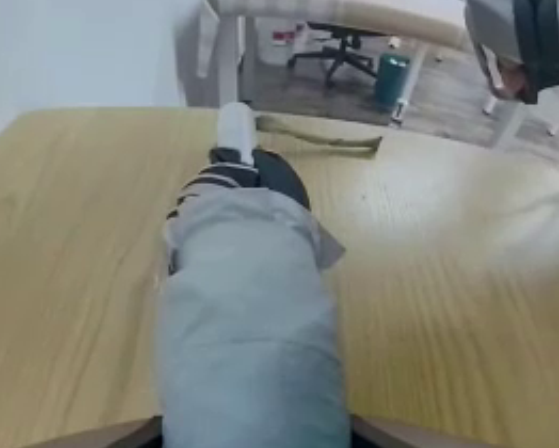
**Question:** Say the depth of the spot at pixel (525, 340). (in centimeters) Just the number.
**Answer:** 16.7

**Question:** Which of the spot at pixel (340, 229) and the spot at pixel (158, 131) is at the greater distance from the camera?
**Answer:** spot at pixel (158, 131)

**Question:** How far back is the spot at pixel (510, 240) relative to the spot at pixel (90, 282), as seen by the camera? (in centimeters) Just the number.
**Answer:** 6.1

**Question:** What's the camera depth reading for the spot at pixel (515, 233)? (in centimeters) Just the number.
**Answer:** 23.2

